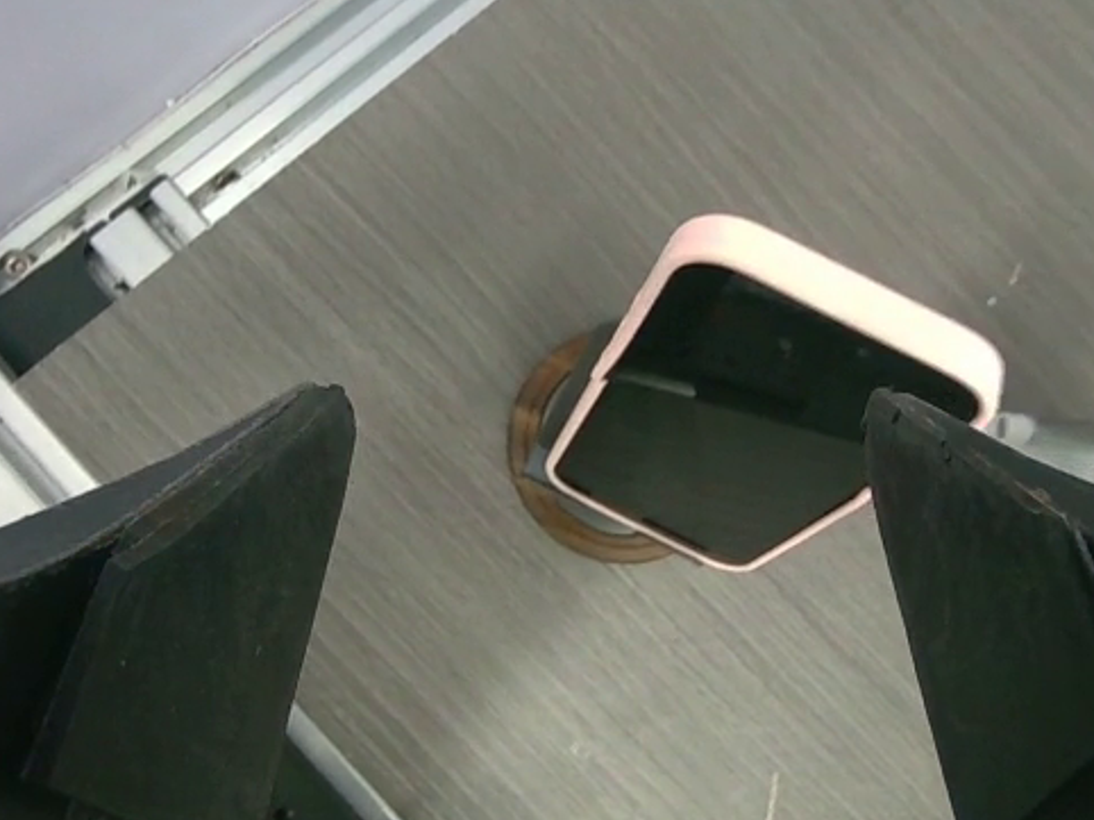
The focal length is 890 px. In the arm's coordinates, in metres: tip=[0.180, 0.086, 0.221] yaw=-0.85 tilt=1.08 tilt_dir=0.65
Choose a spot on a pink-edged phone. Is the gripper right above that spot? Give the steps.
Pink-edged phone: at (711, 430)
Going straight down, the gripper lands at: (558, 444)
Offset right in the picture ≈ 0.035 m
Offset up in the picture ≈ 0.001 m
Picture right, in the arm's axes = (cos(yaw), sin(yaw)) = (cos(-0.85), sin(-0.85)) = (0.660, -0.751)
Picture up, in the arm's axes = (-sin(yaw), cos(yaw)) = (0.751, 0.660)
Move = offset right × picture right + offset up × picture up = 0.035 × (0.660, -0.751) + 0.001 × (0.751, 0.660) = (0.024, -0.026) m
Goal = tip + move = (0.180, 0.086) + (0.024, -0.026) = (0.204, 0.060) m
Distance to move = √(0.024² + (-0.026)²) = 0.035 m
Lined up (within 0.02 m)? 0.035 ≥ 0.02, so no
